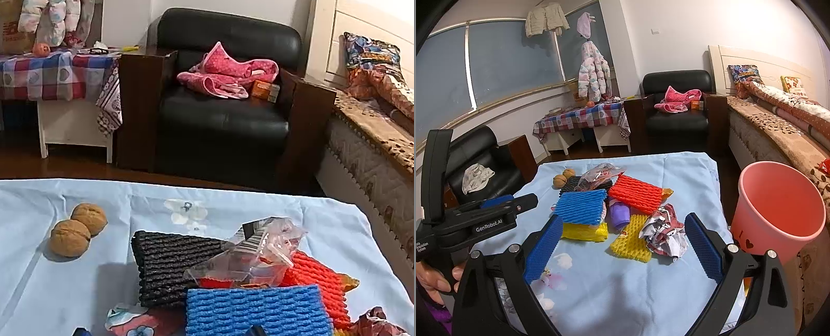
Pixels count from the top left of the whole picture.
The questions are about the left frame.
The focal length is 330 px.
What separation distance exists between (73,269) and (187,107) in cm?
116.6

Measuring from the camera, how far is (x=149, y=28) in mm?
1834

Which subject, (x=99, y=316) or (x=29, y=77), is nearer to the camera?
(x=99, y=316)

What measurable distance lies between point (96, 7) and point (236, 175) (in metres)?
1.330

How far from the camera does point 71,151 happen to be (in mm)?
1620

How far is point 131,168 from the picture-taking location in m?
1.498

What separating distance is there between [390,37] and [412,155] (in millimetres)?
1261

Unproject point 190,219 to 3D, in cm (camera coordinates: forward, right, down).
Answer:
(35.8, -1.9, 5.8)

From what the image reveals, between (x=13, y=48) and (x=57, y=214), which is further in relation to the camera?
(x=13, y=48)

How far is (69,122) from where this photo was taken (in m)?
1.457

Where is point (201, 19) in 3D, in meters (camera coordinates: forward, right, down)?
(1.717, -0.010, -0.855)

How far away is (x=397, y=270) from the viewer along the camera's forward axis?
0.767 meters

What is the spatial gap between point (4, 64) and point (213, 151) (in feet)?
3.469

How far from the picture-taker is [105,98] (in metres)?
1.334

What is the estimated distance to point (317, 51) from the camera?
1783 millimetres

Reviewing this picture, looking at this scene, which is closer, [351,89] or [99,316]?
[99,316]

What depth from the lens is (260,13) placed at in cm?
183.8
